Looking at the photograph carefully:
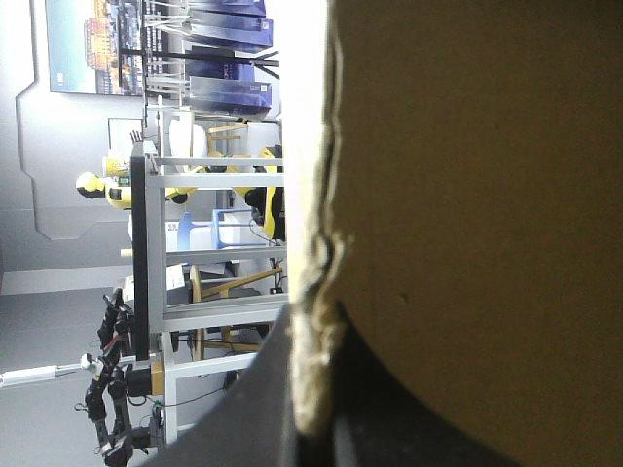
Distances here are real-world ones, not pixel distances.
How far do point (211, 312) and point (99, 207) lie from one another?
13.043ft

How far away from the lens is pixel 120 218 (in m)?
5.506

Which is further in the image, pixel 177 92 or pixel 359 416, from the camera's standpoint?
pixel 177 92

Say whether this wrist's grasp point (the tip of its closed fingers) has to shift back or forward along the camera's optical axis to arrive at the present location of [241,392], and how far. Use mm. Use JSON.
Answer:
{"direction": "back", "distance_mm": 42}

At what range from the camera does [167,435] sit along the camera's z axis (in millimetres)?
1860

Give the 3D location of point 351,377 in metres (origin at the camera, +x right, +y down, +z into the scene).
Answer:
(0.007, 0.028, 0.081)

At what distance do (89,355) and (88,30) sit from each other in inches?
168.51

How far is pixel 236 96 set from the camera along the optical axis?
2.100 metres

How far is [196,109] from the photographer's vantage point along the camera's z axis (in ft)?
7.155

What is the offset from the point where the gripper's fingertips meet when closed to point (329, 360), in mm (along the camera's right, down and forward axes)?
(2, -4, -32)

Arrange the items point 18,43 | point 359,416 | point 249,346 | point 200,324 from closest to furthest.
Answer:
point 359,416
point 200,324
point 249,346
point 18,43

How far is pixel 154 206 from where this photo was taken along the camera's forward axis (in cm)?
172.4

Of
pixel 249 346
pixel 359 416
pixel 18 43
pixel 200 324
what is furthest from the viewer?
pixel 18 43

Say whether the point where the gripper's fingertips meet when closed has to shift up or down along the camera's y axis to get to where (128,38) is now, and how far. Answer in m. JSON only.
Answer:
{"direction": "up", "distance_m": 1.839}

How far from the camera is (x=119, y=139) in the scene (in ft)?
17.228

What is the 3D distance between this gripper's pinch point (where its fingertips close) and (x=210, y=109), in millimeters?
2142

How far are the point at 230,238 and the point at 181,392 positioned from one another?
221.8 cm

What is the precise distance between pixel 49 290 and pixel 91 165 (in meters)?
1.525

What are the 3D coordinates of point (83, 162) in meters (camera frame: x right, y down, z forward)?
(-2.453, -0.509, 5.299)

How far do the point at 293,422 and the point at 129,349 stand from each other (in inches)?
81.10

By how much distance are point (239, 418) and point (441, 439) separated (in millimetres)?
28

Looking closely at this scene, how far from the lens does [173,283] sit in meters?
3.468

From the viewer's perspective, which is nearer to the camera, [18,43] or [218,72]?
[218,72]

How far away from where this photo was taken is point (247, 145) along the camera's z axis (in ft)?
14.989

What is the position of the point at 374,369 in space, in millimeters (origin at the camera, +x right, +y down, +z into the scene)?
(12, 28, 84)

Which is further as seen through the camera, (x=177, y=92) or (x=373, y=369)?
(x=177, y=92)

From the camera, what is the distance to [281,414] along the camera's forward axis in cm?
7.1
